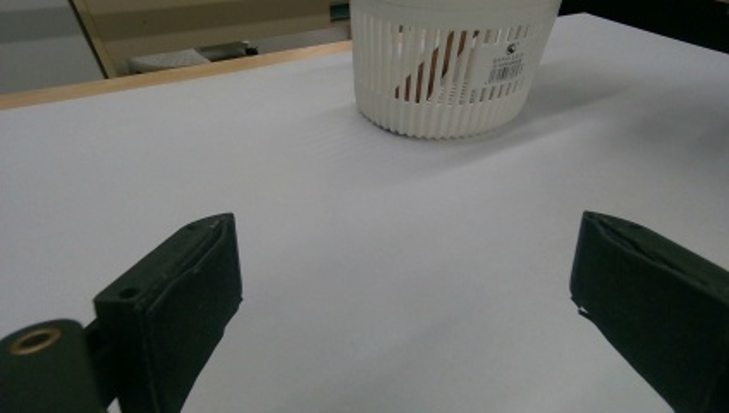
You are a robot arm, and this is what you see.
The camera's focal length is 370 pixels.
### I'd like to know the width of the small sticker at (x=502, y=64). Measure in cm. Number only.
2.6

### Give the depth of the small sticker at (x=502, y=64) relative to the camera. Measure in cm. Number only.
25.3

